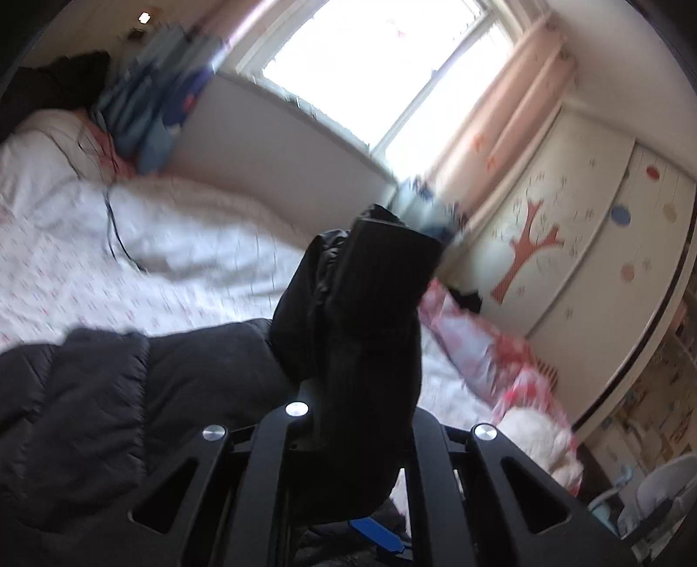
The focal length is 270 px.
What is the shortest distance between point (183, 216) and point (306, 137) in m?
0.52

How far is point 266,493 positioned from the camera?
0.05m

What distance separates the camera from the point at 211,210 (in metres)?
0.66

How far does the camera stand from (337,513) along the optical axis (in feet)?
0.23

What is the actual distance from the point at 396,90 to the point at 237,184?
2.630 feet

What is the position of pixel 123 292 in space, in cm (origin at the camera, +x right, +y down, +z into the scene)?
(-36.6, 0.2, 32.3)

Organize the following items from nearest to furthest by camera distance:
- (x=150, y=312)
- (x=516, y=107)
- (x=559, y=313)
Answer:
(x=150, y=312) < (x=516, y=107) < (x=559, y=313)

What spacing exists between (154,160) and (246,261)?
0.45m

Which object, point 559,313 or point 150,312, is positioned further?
point 559,313

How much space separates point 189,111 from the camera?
0.56 meters

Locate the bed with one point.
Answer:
(87, 262)

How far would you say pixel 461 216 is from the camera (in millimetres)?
1199

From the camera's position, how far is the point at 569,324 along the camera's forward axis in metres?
1.01

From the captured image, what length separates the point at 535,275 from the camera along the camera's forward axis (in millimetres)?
1215

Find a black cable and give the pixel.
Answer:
[118,236]

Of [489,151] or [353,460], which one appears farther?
[489,151]

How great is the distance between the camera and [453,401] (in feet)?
2.16

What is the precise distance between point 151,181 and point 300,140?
1.708 ft

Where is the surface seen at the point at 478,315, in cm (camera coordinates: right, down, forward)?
(75.5, 14.1, 142.7)

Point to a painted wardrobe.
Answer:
[588,262]

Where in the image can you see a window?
[370,66]
